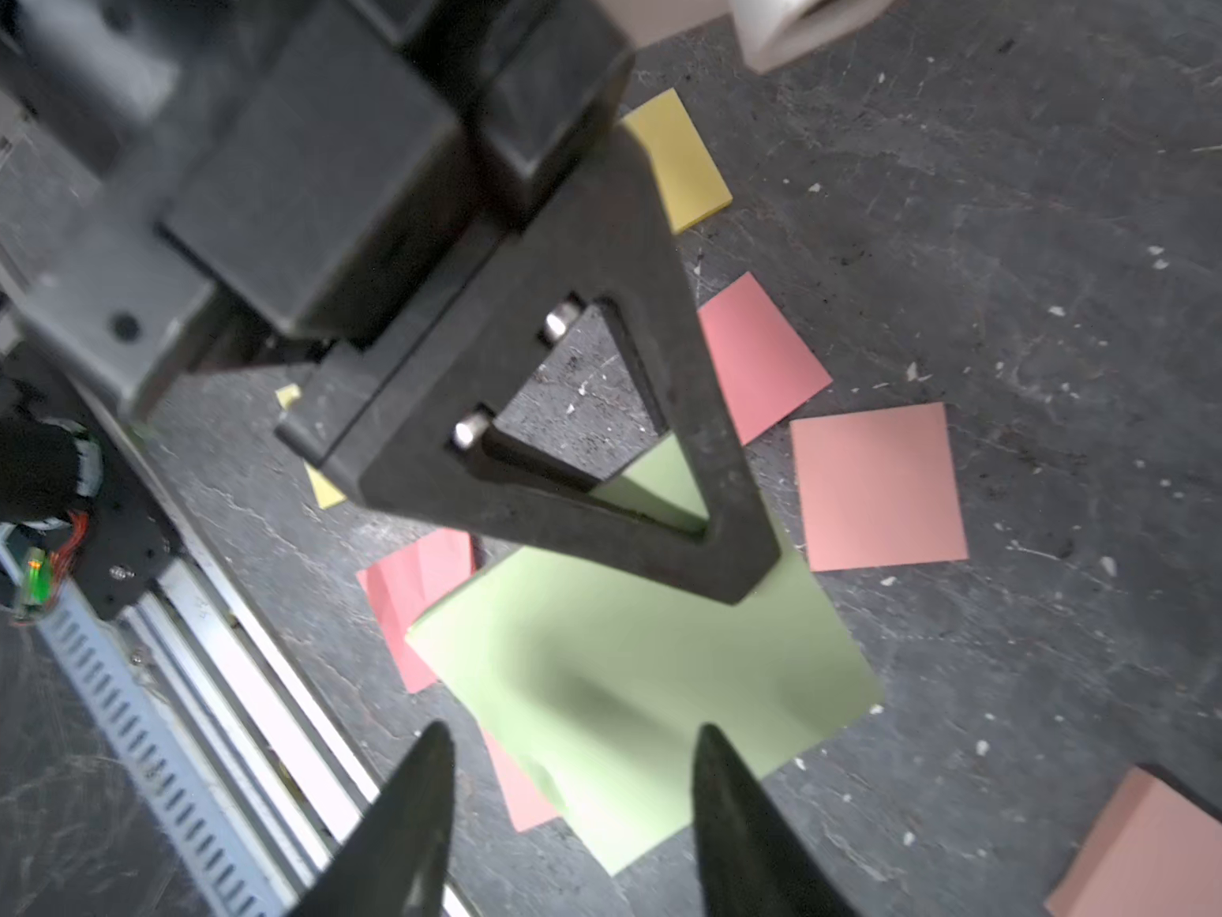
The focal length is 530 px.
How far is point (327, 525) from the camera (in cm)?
33.8
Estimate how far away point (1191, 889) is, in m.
0.243
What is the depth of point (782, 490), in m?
0.295
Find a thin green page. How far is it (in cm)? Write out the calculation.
Position in the image: (588, 662)
Opposite edges: (506, 750), (804, 560)
Size in the image = sqrt((804 - 506)**2 + (750 - 560)**2) = 353 px
True size ~ 7.5 cm
Depth = focal length * true size / size in the image = 530 * 7.5 / 353 = 11.3 cm
